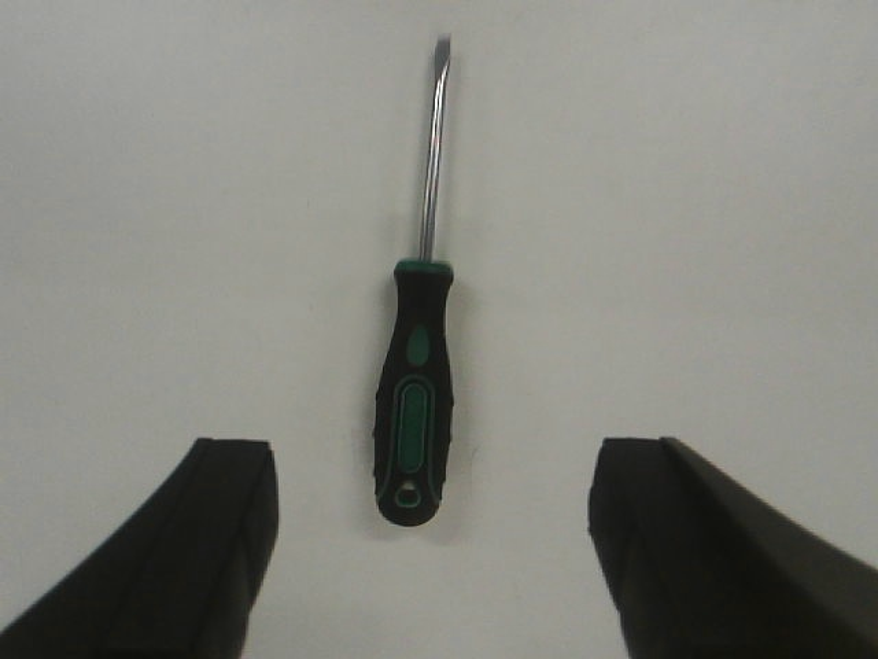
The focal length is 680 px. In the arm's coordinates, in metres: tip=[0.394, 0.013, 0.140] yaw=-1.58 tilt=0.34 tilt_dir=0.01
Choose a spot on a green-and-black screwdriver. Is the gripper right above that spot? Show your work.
Green-and-black screwdriver: at (413, 398)
Spot straight below the gripper: (432, 371)
Offset right in the picture ≈ -0.007 m
Offset up in the picture ≈ -0.011 m
Picture right, in the arm's axes = (cos(yaw), sin(yaw)) = (cos(-1.58), sin(-1.58)) = (-0.009, -1.000)
Picture up, in the arm's axes = (-sin(yaw), cos(yaw)) = (1.000, -0.009)
Move = offset right × picture right + offset up × picture up = -0.007 × (-0.009, -1.000) + (-0.011) × (1.000, -0.009) = (-0.011, 0.007) m
Target = tip + move = (0.394, 0.013) + (-0.011, 0.007) = (0.383, 0.020) m
Length of the move = √((-0.011)² + 0.007²) = 0.013 m
Lined up (within 0.02 m)? 0.013 < 0.02, so yes
